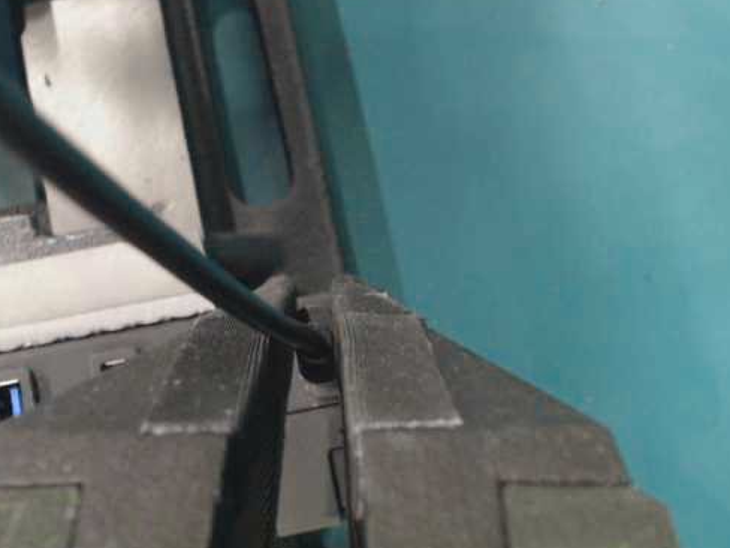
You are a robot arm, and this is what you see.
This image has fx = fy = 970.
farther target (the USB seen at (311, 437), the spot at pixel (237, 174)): spot at pixel (237, 174)
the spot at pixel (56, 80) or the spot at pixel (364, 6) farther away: spot at pixel (364, 6)
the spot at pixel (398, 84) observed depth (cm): 26.0
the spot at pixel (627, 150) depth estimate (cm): 26.0
